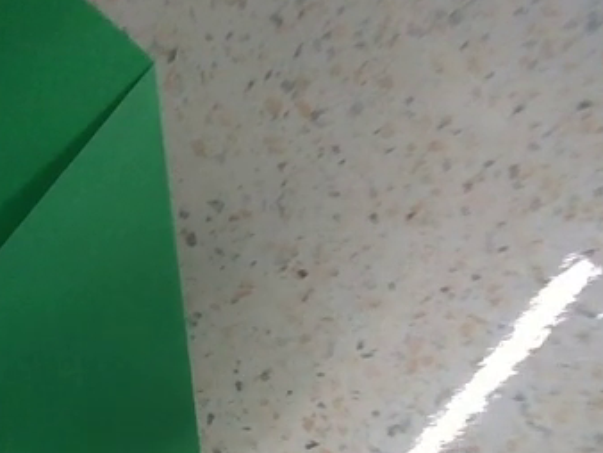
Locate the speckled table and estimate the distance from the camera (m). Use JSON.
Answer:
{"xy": [520, 95], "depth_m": 0.176}

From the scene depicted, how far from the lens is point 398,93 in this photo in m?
0.171

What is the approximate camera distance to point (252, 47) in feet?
0.543

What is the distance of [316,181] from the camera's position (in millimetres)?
166

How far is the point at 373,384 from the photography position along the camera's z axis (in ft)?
0.545

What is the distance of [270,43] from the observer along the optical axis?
0.545ft

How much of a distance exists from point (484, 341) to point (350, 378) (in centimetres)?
3.5

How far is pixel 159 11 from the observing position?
0.162m

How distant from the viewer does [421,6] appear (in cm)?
17.3

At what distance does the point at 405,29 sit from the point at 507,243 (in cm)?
5.8

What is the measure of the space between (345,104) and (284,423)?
77 mm

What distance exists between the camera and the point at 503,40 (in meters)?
0.176

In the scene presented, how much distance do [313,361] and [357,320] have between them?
0.048 ft

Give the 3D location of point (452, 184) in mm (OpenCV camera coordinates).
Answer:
(37, -10, 172)

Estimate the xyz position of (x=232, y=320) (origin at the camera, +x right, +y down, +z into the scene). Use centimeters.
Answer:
(-1.6, 2.2, 16.1)
